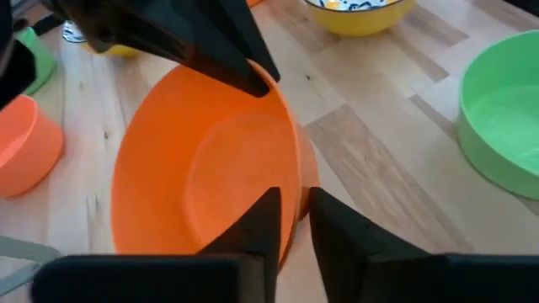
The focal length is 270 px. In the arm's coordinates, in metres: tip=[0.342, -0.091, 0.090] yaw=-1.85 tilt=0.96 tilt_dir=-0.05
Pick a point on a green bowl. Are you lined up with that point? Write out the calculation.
Green bowl: pixel (498, 120)
Going straight down, the gripper lands at: (329, 255)
Offset right in the picture: about 0.136 m
Offset up in the picture: about 0.088 m
Picture right, in the arm's axes = (cos(yaw), sin(yaw)) = (cos(-1.85), sin(-1.85)) = (-0.276, -0.961)
Picture up, in the arm's axes = (-sin(yaw), cos(yaw)) = (0.961, -0.276)
Move = offset right * picture right + offset up * picture up = 0.136 * (-0.276, -0.961) + 0.088 * (0.961, -0.276) = (0.047, -0.155) m
Goal = tip + move = (0.342, -0.091) + (0.047, -0.155) = (0.389, -0.246) m
Length of the move = sqrt(0.047^2 + (-0.155)^2) = 0.162 m
Lined up (within 0.02 m)? 0.162 >= 0.02, so no
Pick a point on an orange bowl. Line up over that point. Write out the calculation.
Orange bowl: pixel (30, 133)
Going straight down, the gripper lands at: (329, 255)
Offset right in the picture: about -0.271 m
Offset up in the picture: about 0.118 m
Picture right, in the arm's axes = (cos(yaw), sin(yaw)) = (cos(-1.85), sin(-1.85)) = (-0.276, -0.961)
Picture up, in the arm's axes = (-sin(yaw), cos(yaw)) = (0.961, -0.276)
Move = offset right * picture right + offset up * picture up = -0.271 * (-0.276, -0.961) + 0.118 * (0.961, -0.276) = (0.188, 0.228) m
Goal = tip + move = (0.342, -0.091) + (0.188, 0.228) = (0.530, 0.137) m
Length of the move = sqrt(0.188^2 + 0.228^2) = 0.296 m
Lined up to begin with (within 0.02 m)? 0.296 >= 0.02, so no
